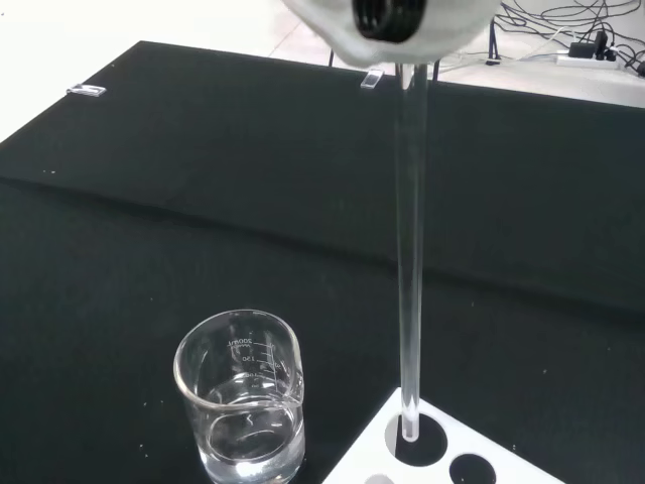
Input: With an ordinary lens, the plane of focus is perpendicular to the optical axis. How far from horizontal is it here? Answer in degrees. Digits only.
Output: 49
